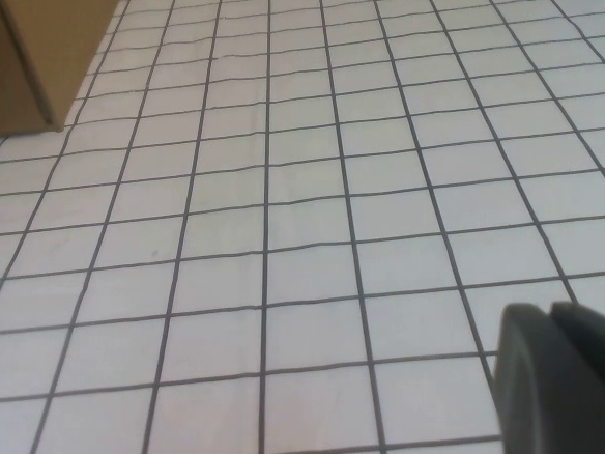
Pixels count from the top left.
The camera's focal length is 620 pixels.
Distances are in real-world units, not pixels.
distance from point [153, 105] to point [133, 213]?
about 4.9 inches

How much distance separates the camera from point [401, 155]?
about 15.1 inches

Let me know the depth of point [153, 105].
about 18.4 inches

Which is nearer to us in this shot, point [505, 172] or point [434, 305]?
point [434, 305]

